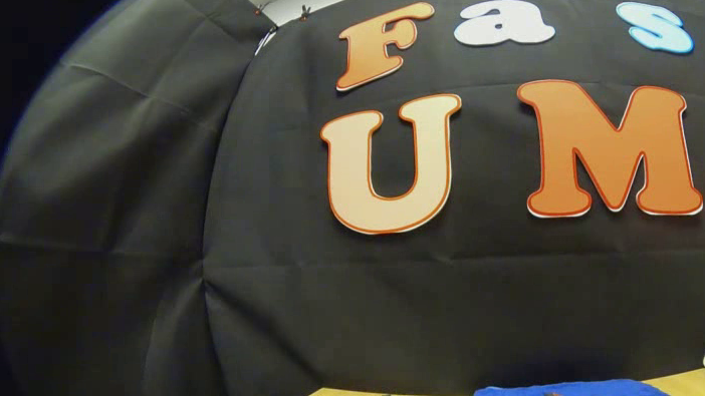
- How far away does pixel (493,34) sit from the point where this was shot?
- 63.2 centimeters
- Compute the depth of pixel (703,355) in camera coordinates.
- 26.7 centimeters
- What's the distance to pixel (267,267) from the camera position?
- 68.9 centimeters
